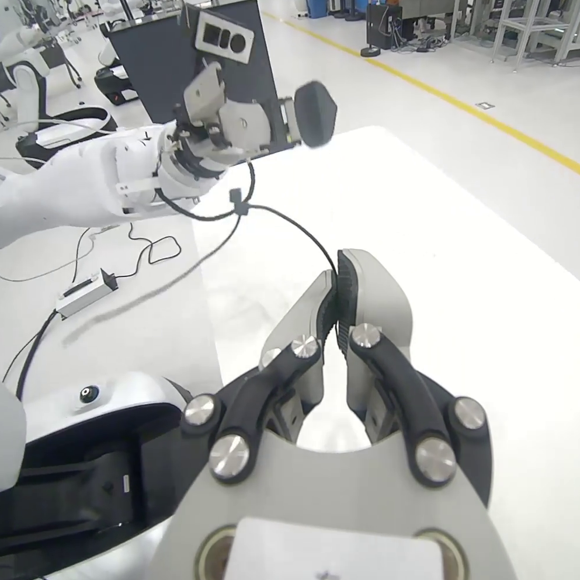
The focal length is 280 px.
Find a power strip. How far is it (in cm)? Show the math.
Location: (88, 290)
Endpoints: (54, 310), (115, 275)
Apparent span = √((115 − 54)² + (310 − 275)²) = 70 px
Real span ≈ 36.3 cm
Distance = focal length × real span / apparent span = 280 × 36.3 / 70 = 145.2 cm
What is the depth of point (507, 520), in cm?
27.9
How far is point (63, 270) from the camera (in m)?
1.641
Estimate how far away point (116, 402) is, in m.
0.690
